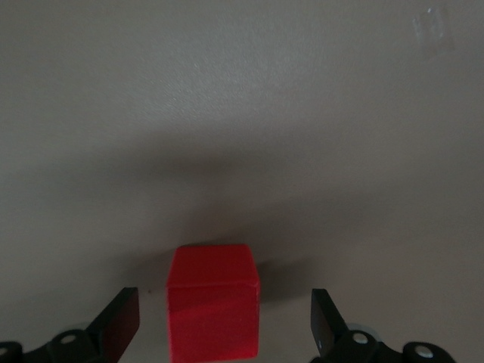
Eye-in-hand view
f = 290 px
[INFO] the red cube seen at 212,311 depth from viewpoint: 16 cm.
